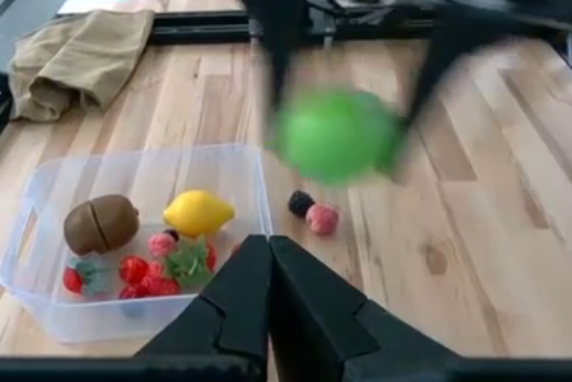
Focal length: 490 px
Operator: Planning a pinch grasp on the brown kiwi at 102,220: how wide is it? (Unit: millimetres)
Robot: 67 mm.
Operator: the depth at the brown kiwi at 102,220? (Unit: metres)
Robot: 0.428 m.
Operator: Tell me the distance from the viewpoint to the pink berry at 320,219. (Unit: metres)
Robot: 0.456 m.
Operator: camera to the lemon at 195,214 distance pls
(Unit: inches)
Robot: 16.8 in.
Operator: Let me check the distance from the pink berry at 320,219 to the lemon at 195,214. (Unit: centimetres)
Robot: 11.7 cm.
